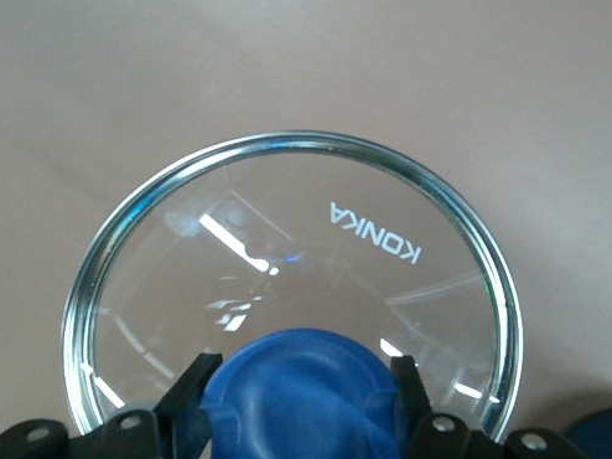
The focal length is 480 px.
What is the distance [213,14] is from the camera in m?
0.40

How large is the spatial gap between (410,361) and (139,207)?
0.11 metres

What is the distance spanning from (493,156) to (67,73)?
0.38m

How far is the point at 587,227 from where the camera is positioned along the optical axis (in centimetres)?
42.8

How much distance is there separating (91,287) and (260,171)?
0.23 m

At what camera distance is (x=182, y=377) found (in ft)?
0.47

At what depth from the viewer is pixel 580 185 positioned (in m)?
0.42

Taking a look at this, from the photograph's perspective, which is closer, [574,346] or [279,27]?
[279,27]

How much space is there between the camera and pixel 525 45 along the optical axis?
0.39 metres

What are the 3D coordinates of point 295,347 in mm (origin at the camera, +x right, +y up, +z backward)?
(-3, -35, -144)

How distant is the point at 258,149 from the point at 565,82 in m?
0.34

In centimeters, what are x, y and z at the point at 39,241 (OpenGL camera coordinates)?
(-25.1, -1.1, -46.6)

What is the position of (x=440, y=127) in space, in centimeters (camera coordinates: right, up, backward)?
(11.7, 8.9, -41.0)

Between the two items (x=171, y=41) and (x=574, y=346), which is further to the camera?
(x=574, y=346)

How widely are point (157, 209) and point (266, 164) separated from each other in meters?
0.10

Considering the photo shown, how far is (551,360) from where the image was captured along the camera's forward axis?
18.57 inches

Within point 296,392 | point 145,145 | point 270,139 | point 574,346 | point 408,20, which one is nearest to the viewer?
point 296,392

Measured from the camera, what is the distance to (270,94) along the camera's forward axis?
0.41m

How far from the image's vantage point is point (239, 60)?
40.5 centimetres

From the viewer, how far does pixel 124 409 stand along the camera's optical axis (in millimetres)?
127

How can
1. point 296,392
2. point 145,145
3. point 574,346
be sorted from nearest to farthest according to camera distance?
point 296,392 < point 145,145 < point 574,346

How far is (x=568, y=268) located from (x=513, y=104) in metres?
0.17

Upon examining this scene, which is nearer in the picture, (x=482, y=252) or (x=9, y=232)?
(x=482, y=252)
